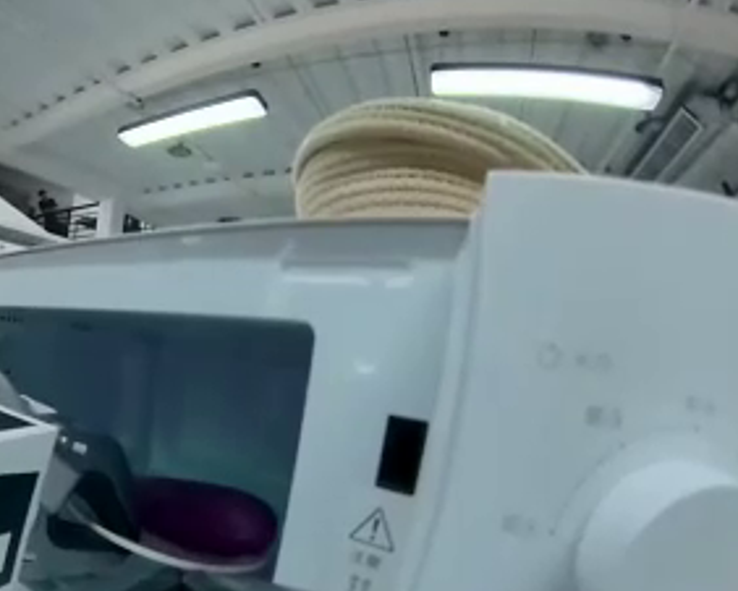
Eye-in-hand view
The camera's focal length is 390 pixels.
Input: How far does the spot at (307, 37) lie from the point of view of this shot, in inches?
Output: roughly 80.7 inches
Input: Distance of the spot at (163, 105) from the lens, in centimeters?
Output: roughly 255.3 centimeters
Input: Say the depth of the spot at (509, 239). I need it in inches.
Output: roughly 3.6 inches
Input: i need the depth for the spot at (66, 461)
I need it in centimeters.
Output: roughly 14.1 centimeters
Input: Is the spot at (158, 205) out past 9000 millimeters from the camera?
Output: no
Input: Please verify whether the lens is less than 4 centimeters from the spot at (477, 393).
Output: no
